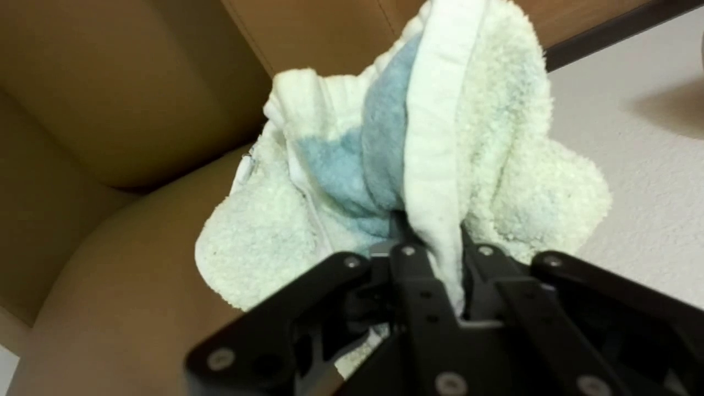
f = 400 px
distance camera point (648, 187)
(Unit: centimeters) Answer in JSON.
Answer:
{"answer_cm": 48.4}
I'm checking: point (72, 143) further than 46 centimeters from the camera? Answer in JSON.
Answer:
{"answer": true}
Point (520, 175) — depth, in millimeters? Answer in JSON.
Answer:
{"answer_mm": 158}
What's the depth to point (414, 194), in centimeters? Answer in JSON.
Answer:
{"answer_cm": 13.9}
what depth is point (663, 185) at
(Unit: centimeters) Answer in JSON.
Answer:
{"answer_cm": 47.2}
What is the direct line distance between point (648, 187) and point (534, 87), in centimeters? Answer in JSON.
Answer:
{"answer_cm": 44.0}
